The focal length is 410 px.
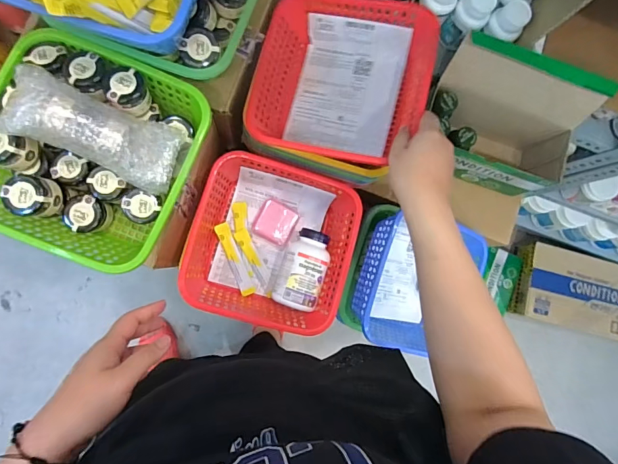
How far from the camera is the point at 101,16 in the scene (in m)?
0.349

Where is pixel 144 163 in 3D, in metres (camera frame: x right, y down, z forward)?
(-0.179, -0.075, 0.440)

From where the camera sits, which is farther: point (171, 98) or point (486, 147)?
point (486, 147)

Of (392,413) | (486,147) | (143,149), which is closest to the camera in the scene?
(392,413)

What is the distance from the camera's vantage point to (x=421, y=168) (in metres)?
0.438

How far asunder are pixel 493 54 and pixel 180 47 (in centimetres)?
42.3

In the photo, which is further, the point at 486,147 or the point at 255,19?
the point at 486,147

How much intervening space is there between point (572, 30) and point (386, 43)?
0.289 metres

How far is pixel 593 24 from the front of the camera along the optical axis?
0.612 m

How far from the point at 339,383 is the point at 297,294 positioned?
0.177m

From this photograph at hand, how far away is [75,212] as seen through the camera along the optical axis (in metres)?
0.457

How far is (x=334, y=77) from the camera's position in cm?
61.1

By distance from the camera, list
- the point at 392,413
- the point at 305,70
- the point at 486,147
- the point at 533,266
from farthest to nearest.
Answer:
the point at 533,266 → the point at 486,147 → the point at 305,70 → the point at 392,413

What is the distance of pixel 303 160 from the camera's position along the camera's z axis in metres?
0.564

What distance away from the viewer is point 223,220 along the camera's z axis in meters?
0.624

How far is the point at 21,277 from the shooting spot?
1241 millimetres

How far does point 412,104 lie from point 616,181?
0.682 metres

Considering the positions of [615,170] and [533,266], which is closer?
[615,170]

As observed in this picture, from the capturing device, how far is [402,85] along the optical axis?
58.2 centimetres

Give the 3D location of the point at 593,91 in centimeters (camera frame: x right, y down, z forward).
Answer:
(39.2, -19.4, 55.7)

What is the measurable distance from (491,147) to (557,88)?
0.181 meters

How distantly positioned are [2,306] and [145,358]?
1.153 metres

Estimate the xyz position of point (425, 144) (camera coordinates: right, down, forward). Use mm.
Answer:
(128, -96, 445)
